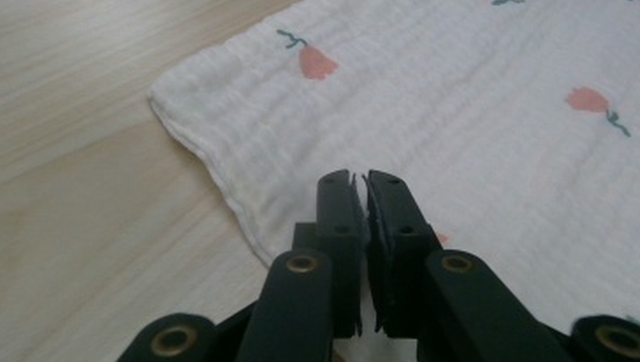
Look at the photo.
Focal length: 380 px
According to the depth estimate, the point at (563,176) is 134 mm from the camera.
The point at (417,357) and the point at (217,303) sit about 54 mm from each other.
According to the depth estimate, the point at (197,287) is 104 mm from the camera.
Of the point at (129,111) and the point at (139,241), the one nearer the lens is the point at (139,241).
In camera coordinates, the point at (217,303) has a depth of 103 mm.
